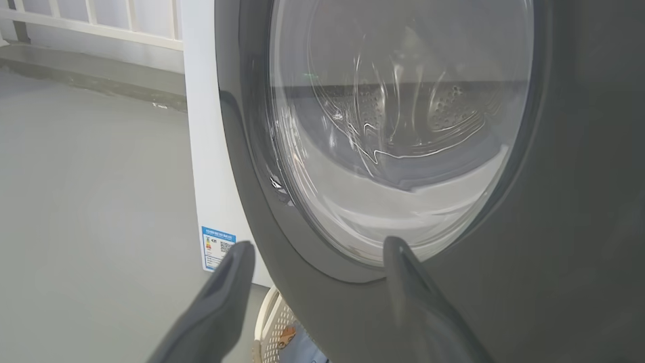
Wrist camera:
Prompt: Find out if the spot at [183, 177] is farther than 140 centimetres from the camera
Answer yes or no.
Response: No

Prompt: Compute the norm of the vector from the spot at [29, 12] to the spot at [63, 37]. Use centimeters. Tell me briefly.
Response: Best guess: 15.1 centimetres.

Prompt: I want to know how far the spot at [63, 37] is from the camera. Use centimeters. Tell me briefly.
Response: About 157.5 centimetres from the camera.

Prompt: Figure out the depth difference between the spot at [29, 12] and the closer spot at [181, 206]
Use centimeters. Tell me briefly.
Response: Roughly 62.0 centimetres.

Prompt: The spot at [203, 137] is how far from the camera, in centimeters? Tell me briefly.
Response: Estimated at 51.9 centimetres.

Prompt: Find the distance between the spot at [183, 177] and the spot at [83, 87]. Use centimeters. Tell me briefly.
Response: Roughly 88.5 centimetres in a straight line.

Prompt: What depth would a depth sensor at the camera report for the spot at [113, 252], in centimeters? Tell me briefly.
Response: Somewhere near 70.8 centimetres.

